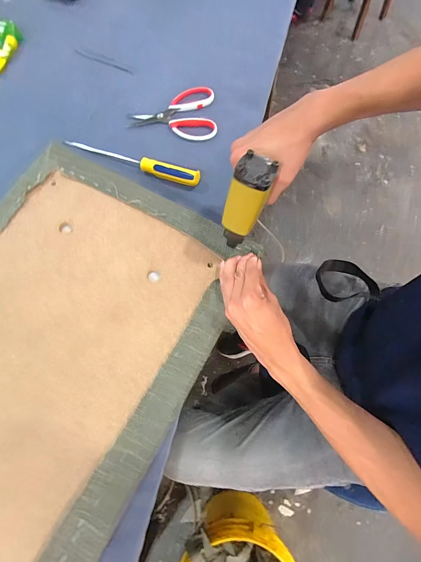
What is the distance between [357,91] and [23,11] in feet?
2.819

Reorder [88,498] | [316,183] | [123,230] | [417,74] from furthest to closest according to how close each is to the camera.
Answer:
1. [316,183]
2. [123,230]
3. [88,498]
4. [417,74]

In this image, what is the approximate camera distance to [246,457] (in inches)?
17.89

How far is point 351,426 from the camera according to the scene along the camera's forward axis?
31.4 cm

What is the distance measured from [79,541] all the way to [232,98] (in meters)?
0.751

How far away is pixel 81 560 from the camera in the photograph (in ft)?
1.024

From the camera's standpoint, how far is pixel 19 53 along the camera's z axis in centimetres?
65.4

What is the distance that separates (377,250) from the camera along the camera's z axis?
4.015ft

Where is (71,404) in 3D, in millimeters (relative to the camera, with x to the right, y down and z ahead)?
(-175, 156, 353)

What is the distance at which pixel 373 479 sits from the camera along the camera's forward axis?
0.303 meters

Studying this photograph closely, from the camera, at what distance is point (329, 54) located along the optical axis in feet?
5.127

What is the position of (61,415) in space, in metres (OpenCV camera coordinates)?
(-0.185, 0.167, 0.349)

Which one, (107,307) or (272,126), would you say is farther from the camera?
(107,307)

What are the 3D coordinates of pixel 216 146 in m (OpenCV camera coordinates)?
(0.011, -0.263, 0.548)

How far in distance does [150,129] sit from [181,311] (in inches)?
15.40

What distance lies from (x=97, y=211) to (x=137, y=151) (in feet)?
0.594

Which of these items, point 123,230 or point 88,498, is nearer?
point 88,498

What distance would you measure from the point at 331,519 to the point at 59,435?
44.96 inches

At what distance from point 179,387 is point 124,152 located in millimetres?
442

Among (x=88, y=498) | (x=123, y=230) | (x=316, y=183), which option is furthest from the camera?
(x=316, y=183)

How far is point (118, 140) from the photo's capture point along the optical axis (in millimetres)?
548

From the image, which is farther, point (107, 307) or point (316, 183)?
point (316, 183)

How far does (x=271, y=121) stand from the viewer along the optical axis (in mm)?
338
